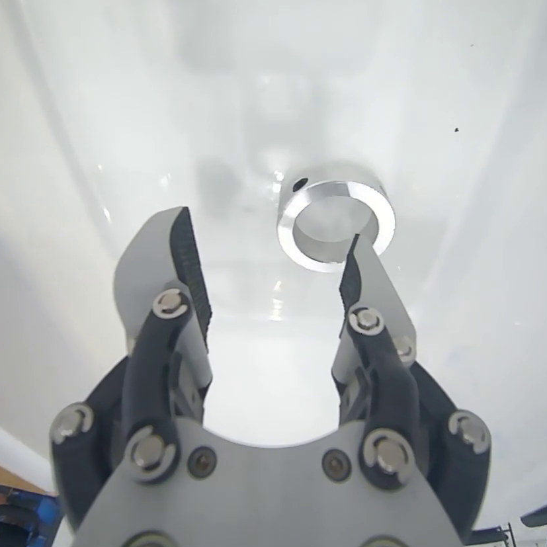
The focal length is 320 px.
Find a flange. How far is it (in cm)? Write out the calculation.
Position in the image: (330, 202)
Edges: (277, 235), (386, 196)
Size in the image = √((386 - 277)² + (235 - 196)²) = 116 px
Physical size ≈ 4.9 cm
Distance from the camera = focal length · physical size / size in the image = 320 · 4.9 / 116 = 13.5 cm
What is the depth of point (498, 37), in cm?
9.8
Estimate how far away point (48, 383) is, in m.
0.25
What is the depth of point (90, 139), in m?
0.13
